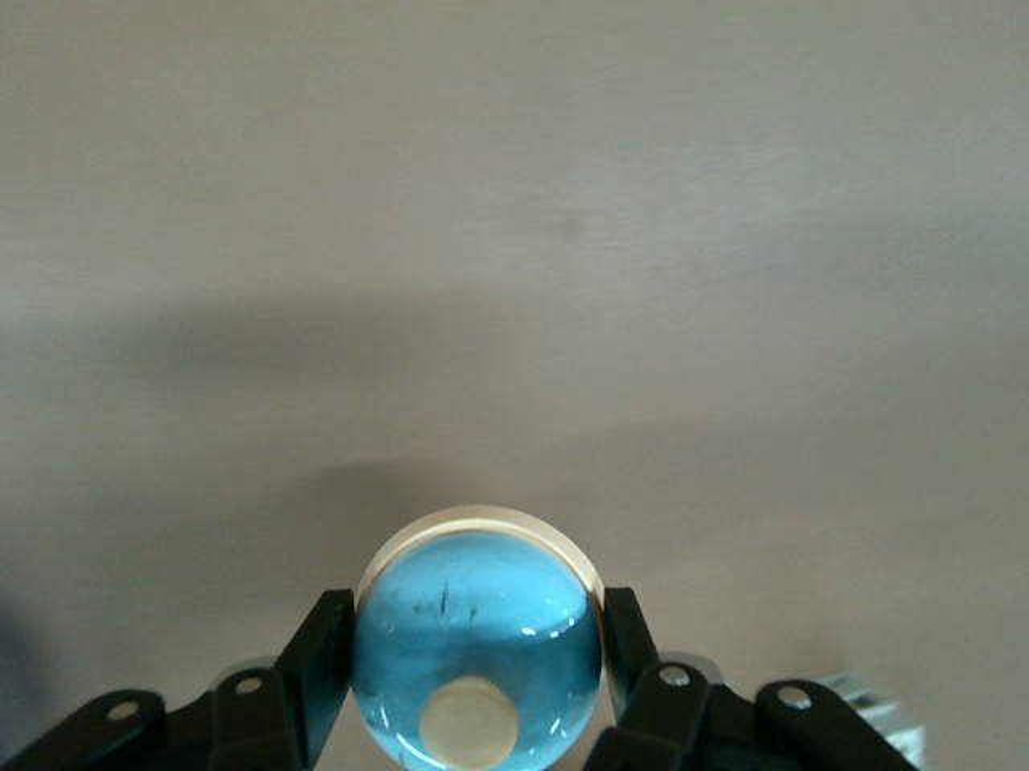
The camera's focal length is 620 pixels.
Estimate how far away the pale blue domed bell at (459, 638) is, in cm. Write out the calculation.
True size ≈ 5.4 cm
Endpoints: (355, 636), (599, 641)
Size in the image = √((599 - 355)² + (641 - 636)²) = 244 px
Distance from the camera = focal length × true size / size in the image = 620 × 5.4 / 244 = 13.7 cm
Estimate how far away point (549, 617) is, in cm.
13.1
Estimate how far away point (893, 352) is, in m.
0.260
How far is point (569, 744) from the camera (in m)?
0.134
